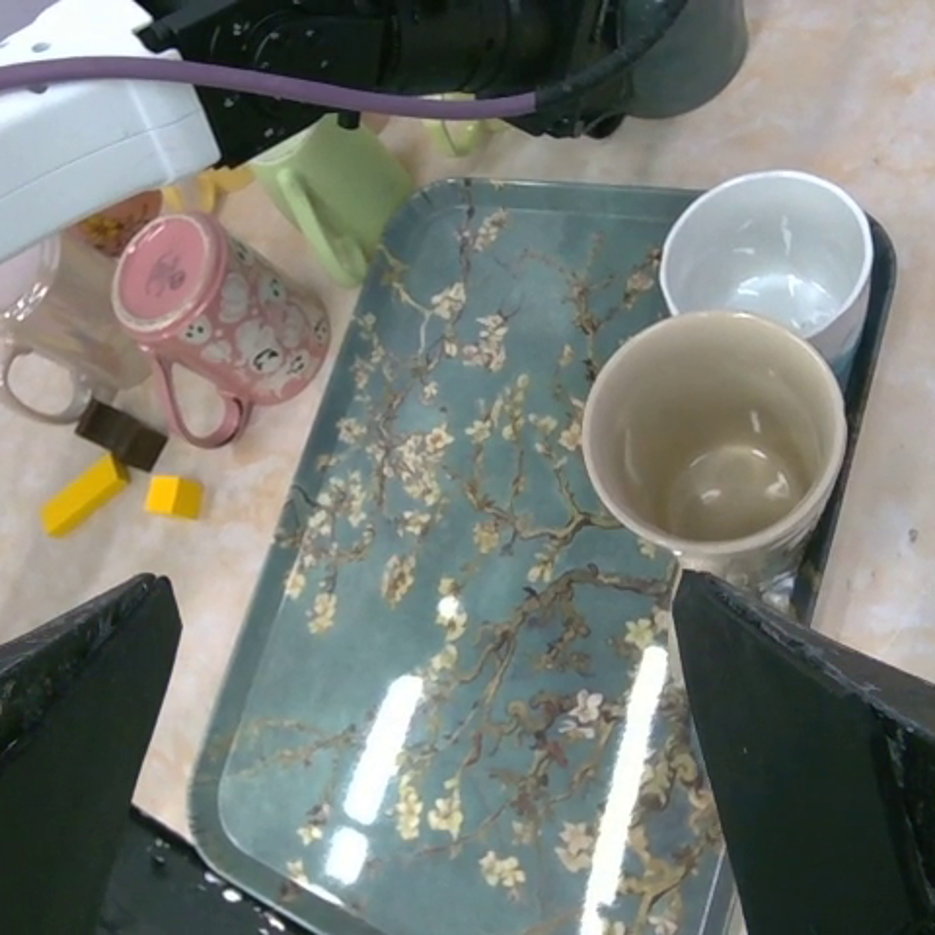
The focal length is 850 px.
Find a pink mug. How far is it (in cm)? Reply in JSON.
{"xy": [207, 306], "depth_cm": 47.8}
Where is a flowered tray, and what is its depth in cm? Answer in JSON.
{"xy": [448, 778], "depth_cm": 45.1}
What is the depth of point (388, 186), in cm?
55.1
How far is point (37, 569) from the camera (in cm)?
63.3
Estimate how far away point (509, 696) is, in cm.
44.9
